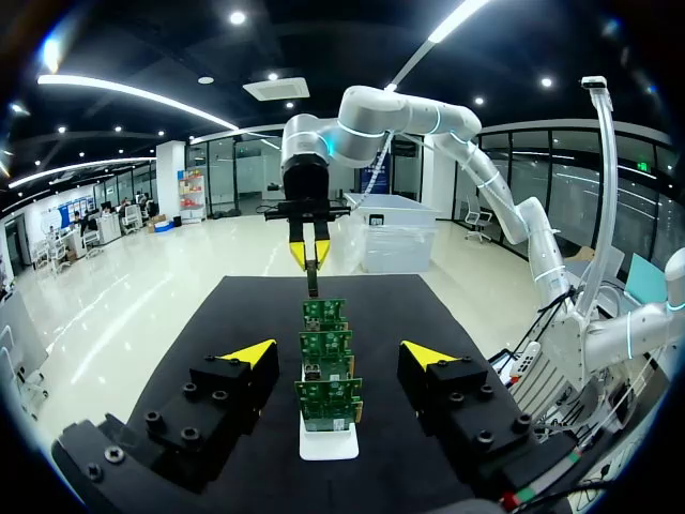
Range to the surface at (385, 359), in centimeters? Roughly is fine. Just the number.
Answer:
41
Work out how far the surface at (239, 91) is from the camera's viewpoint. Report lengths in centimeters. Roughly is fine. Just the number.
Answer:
271
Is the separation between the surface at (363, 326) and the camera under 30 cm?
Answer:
no
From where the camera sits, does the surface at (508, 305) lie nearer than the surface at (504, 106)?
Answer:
yes
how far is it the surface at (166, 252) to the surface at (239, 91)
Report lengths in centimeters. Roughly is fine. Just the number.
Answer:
312
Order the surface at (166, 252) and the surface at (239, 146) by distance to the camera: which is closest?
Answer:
surface at (166, 252)
